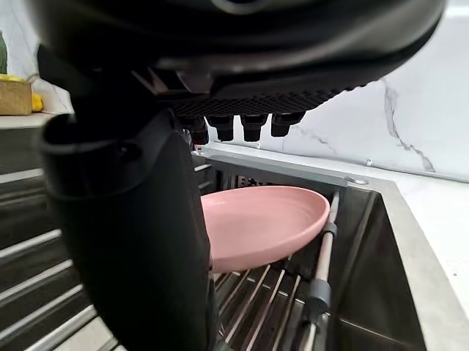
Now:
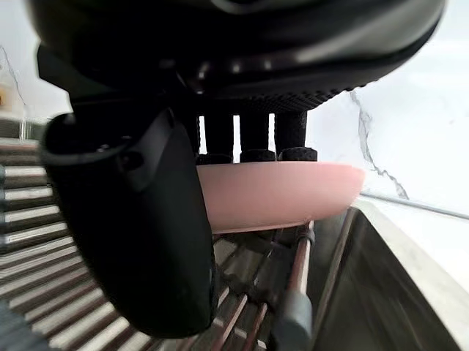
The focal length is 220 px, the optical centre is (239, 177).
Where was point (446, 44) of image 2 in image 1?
out of view
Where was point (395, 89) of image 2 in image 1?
[422, 63]
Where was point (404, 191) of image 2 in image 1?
[430, 164]
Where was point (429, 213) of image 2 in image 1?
[455, 184]
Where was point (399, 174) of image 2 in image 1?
[425, 148]
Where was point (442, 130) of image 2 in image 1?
out of view
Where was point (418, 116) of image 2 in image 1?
[445, 90]
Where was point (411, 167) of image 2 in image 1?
[438, 141]
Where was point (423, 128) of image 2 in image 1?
[451, 101]
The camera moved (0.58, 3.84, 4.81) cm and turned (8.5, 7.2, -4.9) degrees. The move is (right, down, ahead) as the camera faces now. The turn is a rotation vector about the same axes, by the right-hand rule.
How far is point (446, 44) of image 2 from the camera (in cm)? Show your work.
Same point in image 1: out of view, so can't triangulate
Depth ≈ 31.7 cm
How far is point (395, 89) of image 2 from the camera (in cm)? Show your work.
Same point in image 1: (422, 63)
Lens distortion: small
Corrected for the turn = (422, 63) rotated by (-8.5, -7.2, 4.9) degrees = (378, 122)
Disparity in y = 122 − 89 = 33 px
Pixels from centre = 122 − 177 = -55 px
Depth = (focal length × move down − pixels from centre × move ahead) / disparity = (220 × 3.84 − (-55) × 4.81) / 33 = (844.8 − (-264.55)) / 33 = 1109.35 / 33 = 33.6 cm
